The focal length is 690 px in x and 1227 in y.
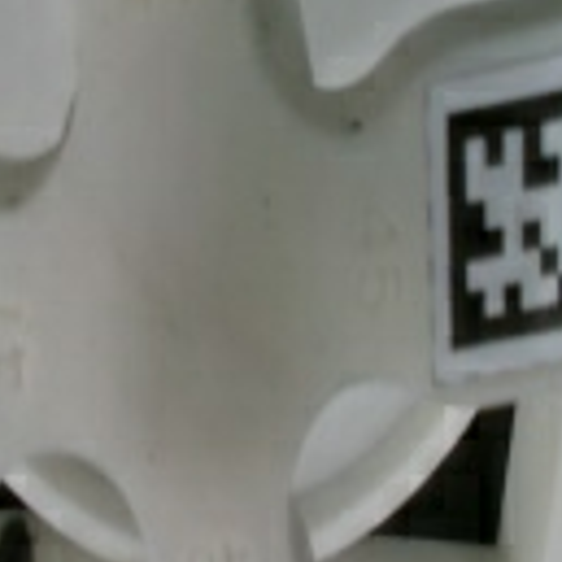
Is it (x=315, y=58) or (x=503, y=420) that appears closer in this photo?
(x=315, y=58)

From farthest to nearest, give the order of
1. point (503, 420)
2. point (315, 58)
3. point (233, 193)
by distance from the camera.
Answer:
point (503, 420)
point (315, 58)
point (233, 193)

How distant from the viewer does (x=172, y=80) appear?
85 mm

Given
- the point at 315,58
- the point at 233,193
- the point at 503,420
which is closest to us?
the point at 233,193

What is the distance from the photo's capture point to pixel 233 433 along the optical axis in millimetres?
97

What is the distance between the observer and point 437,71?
86 millimetres

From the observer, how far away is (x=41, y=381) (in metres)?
0.10

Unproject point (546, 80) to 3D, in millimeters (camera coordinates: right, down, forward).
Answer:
(33, -14, 86)

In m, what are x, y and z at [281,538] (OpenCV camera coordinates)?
(0.000, 0.021, 0.102)

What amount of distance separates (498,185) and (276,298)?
0.099 ft

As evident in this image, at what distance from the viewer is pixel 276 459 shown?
9.8cm

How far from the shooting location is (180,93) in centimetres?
8.6

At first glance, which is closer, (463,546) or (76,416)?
(76,416)

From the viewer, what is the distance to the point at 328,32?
196mm

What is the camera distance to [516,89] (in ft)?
0.28

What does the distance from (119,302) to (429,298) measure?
4.2 centimetres

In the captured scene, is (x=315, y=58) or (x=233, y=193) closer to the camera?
(x=233, y=193)

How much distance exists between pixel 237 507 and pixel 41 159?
3.9cm

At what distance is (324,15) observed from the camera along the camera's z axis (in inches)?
7.66

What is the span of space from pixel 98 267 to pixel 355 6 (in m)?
0.12

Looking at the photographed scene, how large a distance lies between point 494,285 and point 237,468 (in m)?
0.04

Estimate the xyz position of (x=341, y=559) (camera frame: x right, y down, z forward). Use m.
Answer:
(0.020, 0.052, 0.231)

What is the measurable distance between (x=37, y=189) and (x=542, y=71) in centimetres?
6.5
